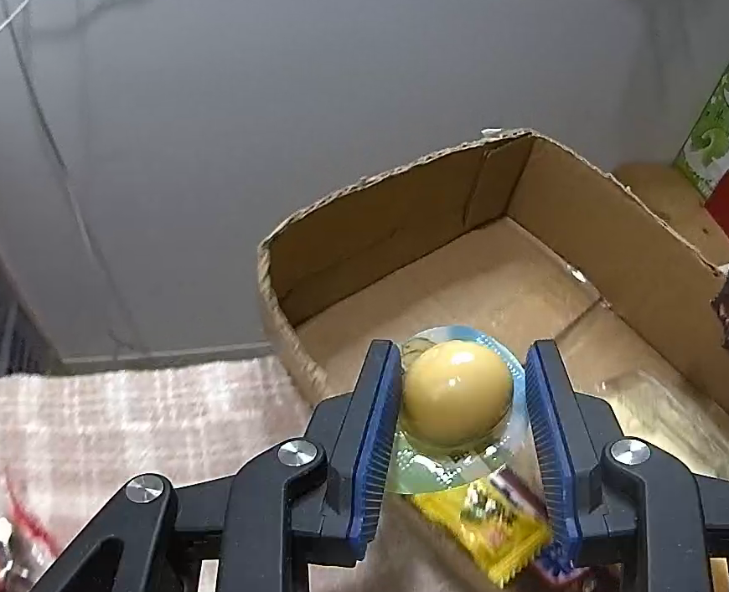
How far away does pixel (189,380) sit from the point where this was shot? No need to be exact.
8 inches
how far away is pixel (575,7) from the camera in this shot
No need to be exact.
20 inches
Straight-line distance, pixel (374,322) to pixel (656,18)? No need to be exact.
24 inches
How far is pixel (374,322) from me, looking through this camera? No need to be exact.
9 inches
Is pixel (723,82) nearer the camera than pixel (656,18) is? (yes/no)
No
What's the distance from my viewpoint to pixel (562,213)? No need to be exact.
10 inches
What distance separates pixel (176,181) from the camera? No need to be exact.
23 inches
